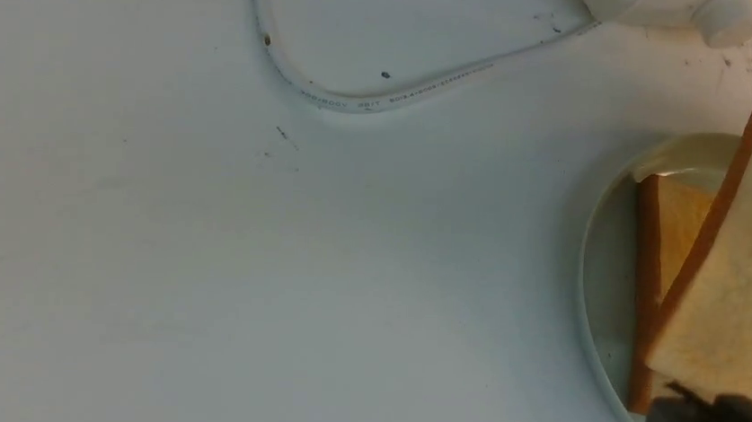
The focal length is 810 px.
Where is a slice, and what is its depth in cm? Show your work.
Location: (672, 201)
Opposite edges: (628, 395), (678, 179)
Size in pixels = sqrt((678 - 628)^2 + (395 - 179)^2) = 222 px
Actual size ≈ 10.8 cm
Distance from the camera = focal length * actual size / size in pixels = 810 * 10.8 / 222 = 39.4 cm
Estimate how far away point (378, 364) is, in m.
0.337
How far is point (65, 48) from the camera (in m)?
0.340
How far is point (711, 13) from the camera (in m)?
0.395
